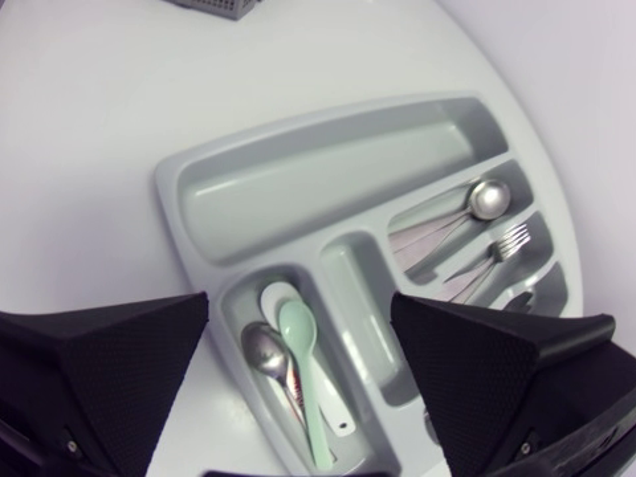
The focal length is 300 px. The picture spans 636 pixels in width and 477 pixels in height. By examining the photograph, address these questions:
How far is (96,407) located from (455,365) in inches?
3.17

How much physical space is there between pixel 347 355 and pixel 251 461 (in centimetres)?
11.0

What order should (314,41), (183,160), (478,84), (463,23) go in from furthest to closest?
(463,23), (478,84), (314,41), (183,160)

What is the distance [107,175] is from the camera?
0.185 meters

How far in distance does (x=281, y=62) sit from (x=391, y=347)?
0.286 meters

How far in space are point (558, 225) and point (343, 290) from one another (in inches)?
17.47

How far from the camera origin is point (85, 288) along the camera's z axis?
6.33 inches

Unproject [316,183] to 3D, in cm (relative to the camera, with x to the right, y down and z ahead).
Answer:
(-0.1, -4.5, 24.5)

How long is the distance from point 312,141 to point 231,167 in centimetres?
6.7

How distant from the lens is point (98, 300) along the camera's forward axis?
163 millimetres

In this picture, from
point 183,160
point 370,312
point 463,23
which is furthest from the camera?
point 463,23

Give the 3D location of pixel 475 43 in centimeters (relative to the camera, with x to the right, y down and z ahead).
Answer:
(35.1, -41.9, 49.0)

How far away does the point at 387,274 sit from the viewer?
19.7 cm

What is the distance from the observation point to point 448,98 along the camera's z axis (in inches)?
10.49

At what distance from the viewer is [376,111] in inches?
9.08

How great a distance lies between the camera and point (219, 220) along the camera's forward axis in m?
0.208

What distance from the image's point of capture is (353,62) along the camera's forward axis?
310 millimetres

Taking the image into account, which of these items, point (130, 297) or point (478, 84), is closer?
point (130, 297)

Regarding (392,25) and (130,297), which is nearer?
(130,297)

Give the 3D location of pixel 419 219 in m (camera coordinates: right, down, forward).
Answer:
(0.095, -0.017, 0.270)

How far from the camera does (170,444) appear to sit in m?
0.154

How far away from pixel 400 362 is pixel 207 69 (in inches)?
12.02

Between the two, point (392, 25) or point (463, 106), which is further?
point (392, 25)
